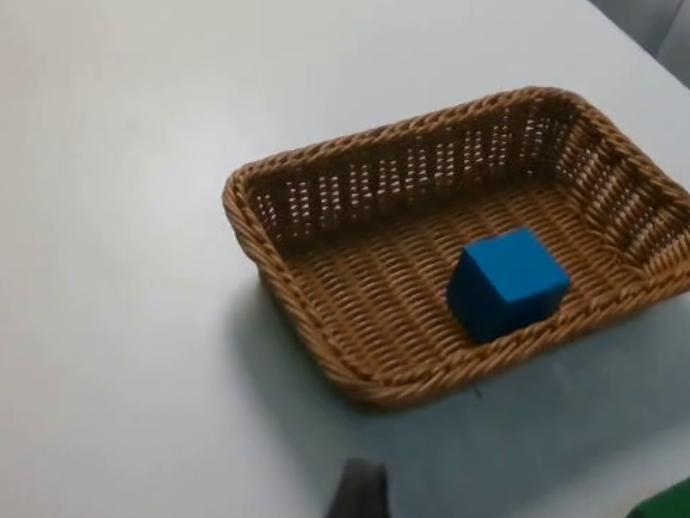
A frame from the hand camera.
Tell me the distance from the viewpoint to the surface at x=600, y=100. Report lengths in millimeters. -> I'd estimate 763 millimeters.
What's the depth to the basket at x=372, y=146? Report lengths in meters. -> 0.58 meters, roughly.
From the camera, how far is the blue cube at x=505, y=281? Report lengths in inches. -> 20 inches.
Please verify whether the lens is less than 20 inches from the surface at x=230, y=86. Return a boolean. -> False
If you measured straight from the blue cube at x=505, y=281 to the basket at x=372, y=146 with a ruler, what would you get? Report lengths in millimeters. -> Roughly 138 millimeters.
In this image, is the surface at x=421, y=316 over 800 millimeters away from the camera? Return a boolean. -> False
